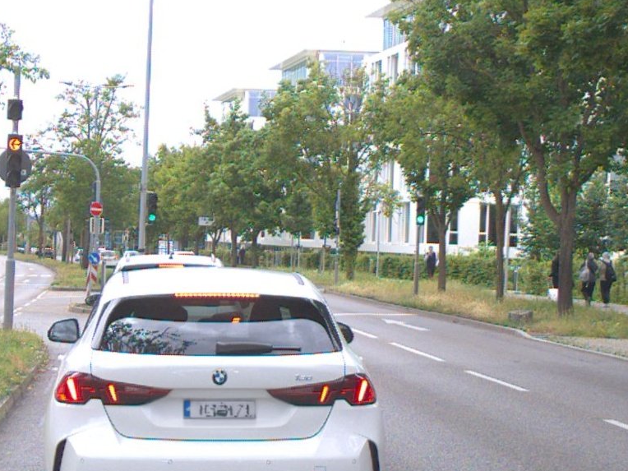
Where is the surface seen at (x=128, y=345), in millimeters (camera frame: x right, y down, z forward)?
(-882, 500, 6274)

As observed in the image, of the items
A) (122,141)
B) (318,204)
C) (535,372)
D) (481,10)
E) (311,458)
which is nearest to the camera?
(311,458)

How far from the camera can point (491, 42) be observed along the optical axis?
1343 inches

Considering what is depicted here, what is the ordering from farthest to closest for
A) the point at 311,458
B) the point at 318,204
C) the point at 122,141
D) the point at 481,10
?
the point at 122,141 > the point at 318,204 > the point at 481,10 > the point at 311,458

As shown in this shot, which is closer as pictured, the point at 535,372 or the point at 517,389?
the point at 517,389

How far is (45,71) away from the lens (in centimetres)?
1607

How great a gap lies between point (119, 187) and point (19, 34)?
48825mm

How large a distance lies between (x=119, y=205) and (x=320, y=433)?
2316 inches

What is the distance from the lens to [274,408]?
6494mm

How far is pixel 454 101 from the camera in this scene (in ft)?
117

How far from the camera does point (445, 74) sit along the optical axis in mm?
32899

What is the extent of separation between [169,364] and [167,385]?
102mm

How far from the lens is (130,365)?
642 cm

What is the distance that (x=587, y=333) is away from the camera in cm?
2793

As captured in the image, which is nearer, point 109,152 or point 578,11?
point 578,11

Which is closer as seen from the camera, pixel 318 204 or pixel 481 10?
pixel 481 10

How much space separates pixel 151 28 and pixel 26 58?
23398 mm

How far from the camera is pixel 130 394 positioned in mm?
6442

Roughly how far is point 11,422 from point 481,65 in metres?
23.4

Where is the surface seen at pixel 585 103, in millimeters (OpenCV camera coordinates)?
(6668, -3113, 33426)

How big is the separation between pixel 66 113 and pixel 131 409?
7339cm

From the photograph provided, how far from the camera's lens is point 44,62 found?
1611cm

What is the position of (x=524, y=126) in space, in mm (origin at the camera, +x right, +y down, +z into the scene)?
(5254, -2611, 34035)
